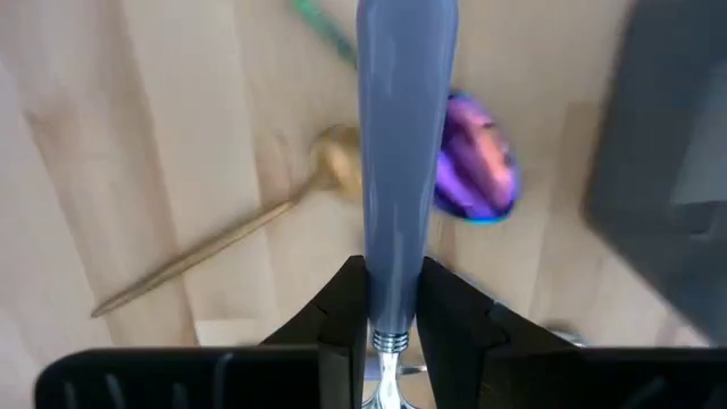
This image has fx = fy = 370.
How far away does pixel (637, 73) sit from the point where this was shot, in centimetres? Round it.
Around 16 centimetres.
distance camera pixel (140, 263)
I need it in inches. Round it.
About 7 inches from the camera.
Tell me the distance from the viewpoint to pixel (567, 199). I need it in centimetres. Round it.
Its depth is about 18 centimetres.
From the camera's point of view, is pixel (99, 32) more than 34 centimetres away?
No
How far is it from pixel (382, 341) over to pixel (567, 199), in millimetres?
That's roughly 130 millimetres.
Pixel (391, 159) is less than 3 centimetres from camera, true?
No
